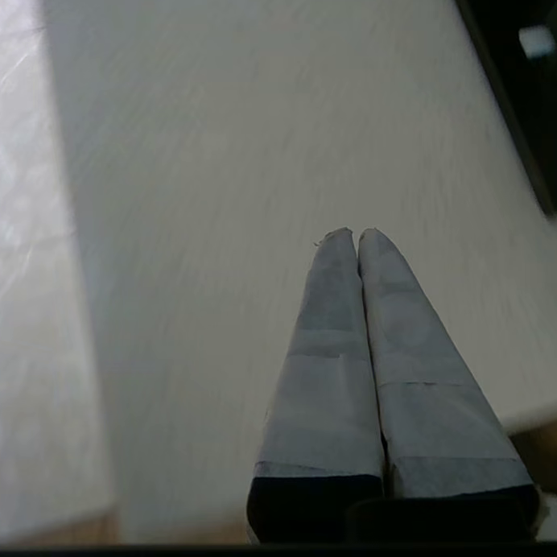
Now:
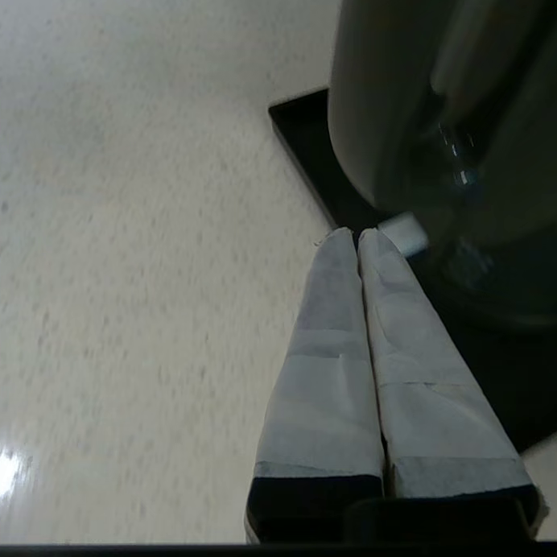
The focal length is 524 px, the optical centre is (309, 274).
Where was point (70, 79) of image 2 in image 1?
out of view
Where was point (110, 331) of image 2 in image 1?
[303, 77]
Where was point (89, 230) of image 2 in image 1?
[292, 5]
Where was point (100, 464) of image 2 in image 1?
[291, 158]
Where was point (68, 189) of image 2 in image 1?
out of view
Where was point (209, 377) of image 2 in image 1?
[370, 121]
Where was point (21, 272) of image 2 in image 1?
[242, 24]
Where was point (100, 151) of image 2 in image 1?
out of view
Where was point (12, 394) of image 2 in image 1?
[234, 103]
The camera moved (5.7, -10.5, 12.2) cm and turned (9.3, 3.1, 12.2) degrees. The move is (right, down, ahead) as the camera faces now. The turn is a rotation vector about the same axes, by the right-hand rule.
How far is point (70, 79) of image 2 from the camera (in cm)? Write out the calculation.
Same point in image 1: out of view, so can't triangulate
Estimated depth ≈ 35.9 cm
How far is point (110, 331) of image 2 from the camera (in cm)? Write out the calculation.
Same point in image 1: (303, 77)
Lens distortion: small
Without the rotation = (303, 77) rotated by (-9.3, -3.1, -12.2) degrees = (245, 176)
Parallax in y = 176 - 331 = -155 px
Pixels from centre = 176 - 274 = -98 px
Depth = (focal length · move down - pixels from centre · move ahead) / parallax = (524 · (-10.5) - (-98) · 12.2) / (-155) = (-5502 - (-1195.6)) / (-155) = -4306.4 / (-155) = 27.8 cm
